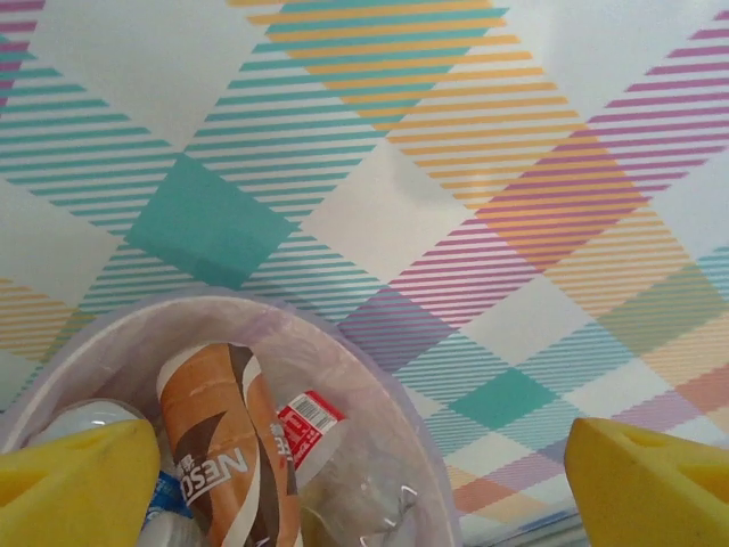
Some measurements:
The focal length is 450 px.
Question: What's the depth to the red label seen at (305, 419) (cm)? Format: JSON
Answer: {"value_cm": 29.7}

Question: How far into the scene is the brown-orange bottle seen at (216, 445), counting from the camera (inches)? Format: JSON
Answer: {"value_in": 8.7}

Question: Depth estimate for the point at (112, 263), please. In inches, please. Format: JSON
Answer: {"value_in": 12.8}

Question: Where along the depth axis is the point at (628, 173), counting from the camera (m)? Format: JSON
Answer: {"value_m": 0.298}

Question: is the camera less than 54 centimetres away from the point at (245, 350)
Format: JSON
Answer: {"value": true}

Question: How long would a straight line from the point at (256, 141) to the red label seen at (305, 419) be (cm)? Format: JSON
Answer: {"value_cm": 18.1}

